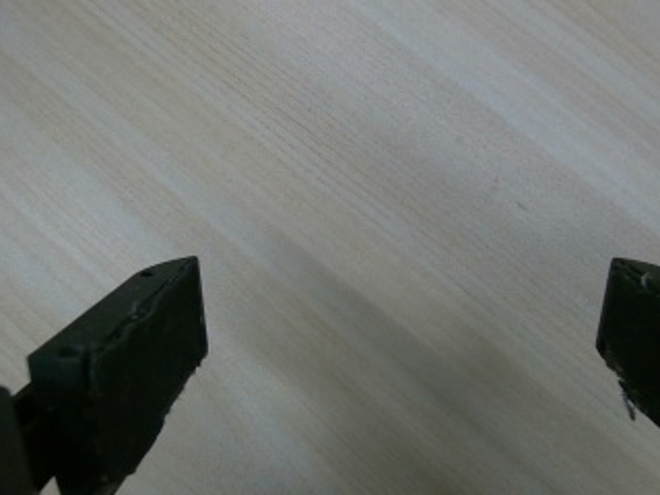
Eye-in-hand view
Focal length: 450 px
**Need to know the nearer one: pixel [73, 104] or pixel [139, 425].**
pixel [139, 425]

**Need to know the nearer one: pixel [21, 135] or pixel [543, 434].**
pixel [543, 434]

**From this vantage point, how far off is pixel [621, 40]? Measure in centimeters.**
13.2 cm

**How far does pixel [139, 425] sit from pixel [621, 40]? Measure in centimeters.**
16.3 cm

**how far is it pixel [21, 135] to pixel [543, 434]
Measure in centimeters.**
18.2 cm

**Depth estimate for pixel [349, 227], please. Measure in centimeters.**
13.3 cm

